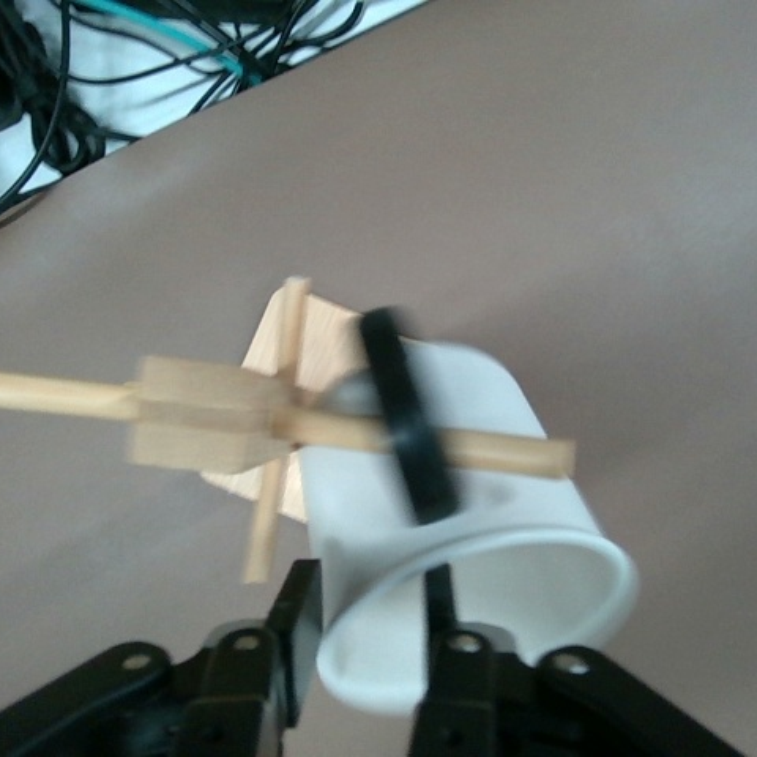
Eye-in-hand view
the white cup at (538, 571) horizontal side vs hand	Right
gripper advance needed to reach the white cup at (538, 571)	4.0 cm
